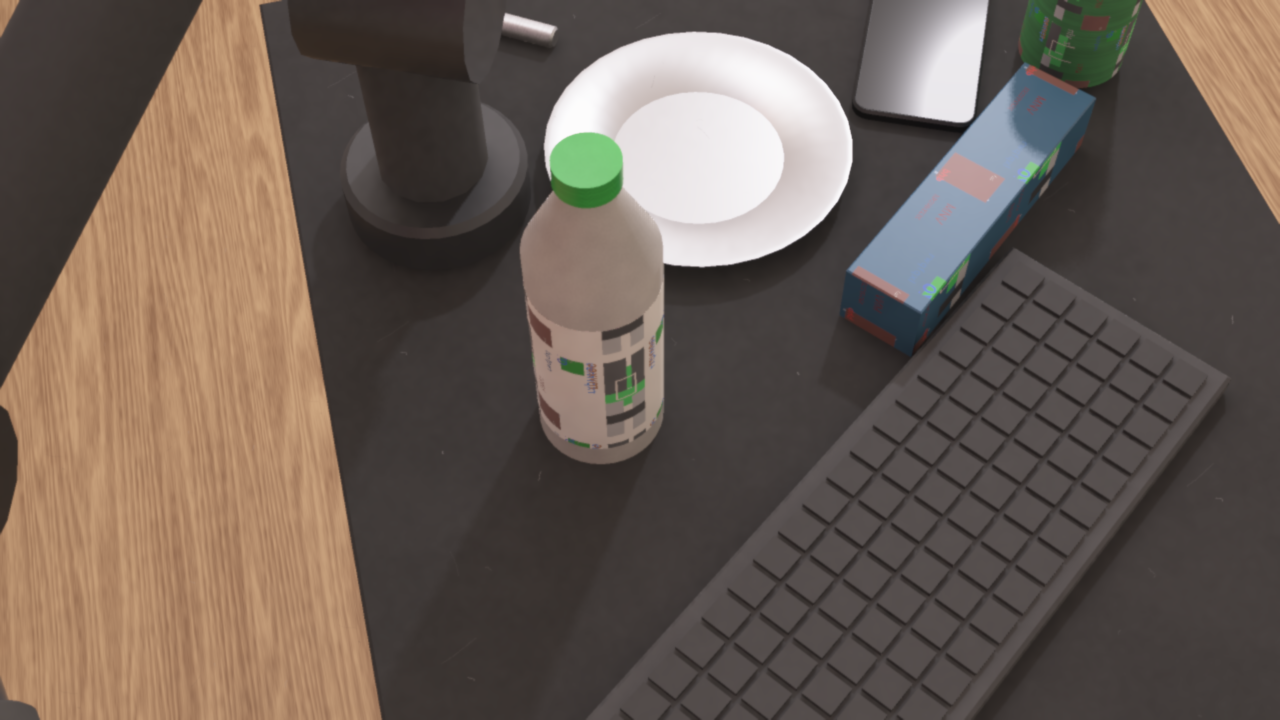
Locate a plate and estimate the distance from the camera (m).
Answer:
(714,141), 0.908 m

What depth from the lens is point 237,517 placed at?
160.2cm

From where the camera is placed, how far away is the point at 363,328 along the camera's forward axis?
84.6 centimetres

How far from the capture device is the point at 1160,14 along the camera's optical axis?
1.97 metres

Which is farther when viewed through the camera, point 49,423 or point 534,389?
point 49,423

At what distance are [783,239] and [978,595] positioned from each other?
0.22 m

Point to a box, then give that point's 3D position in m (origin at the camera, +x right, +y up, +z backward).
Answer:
[965, 209], at (0.168, 0.078, -0.833)

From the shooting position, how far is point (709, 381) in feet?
2.71

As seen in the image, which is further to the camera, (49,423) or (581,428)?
(49,423)

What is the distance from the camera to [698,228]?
2.857 ft

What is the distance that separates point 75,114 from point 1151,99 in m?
0.60

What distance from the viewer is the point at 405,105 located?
0.79m

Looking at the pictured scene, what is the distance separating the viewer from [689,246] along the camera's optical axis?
85.7 cm

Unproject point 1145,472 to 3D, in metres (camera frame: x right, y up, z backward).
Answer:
(0.243, -0.054, -0.776)

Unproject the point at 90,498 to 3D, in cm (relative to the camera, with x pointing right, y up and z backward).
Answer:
(-55.1, -13.9, -161.6)

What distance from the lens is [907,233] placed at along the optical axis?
825mm

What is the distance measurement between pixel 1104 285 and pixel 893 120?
15.3cm

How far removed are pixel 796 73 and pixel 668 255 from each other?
150 mm

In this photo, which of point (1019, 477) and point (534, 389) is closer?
point (1019, 477)
